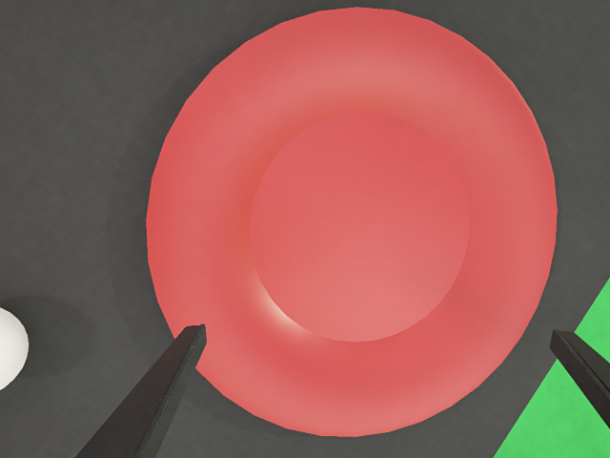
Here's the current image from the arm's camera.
### Based on this photo, what's the distance between point x=438, y=126 and the plate at x=352, y=221?
about 5.6 centimetres

### Between point x=34, y=403 and point x=63, y=295, how far is it?
about 4.4 centimetres

### Where along the depth axis is the plate at x=352, y=221, counting from the camera?
about 20.1 centimetres

### What is the distance between the camera and point x=34, y=403?
about 18.8 centimetres

### Distance of point x=46, y=291 from the lens?
about 18.4 centimetres

### Let me check the distance from point x=310, y=426 to point x=46, y=291.
about 11.6 centimetres

